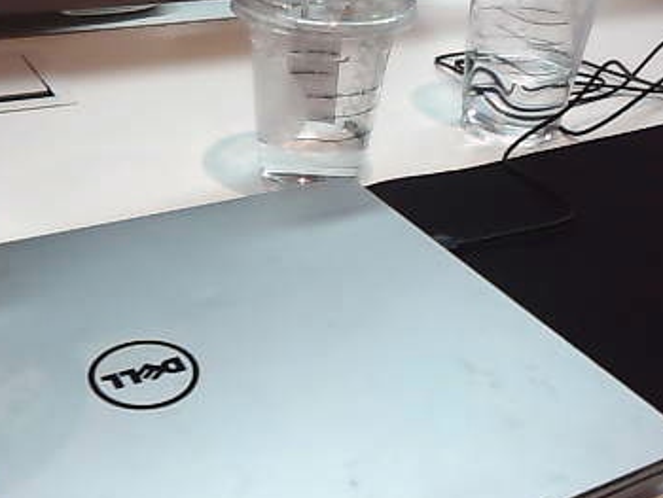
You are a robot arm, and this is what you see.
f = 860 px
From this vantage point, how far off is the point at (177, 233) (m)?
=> 0.401 m.
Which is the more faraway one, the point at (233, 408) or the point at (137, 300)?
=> The point at (137, 300).
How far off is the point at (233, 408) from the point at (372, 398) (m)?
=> 0.051 m.
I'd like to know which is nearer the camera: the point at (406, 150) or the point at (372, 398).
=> The point at (372, 398).
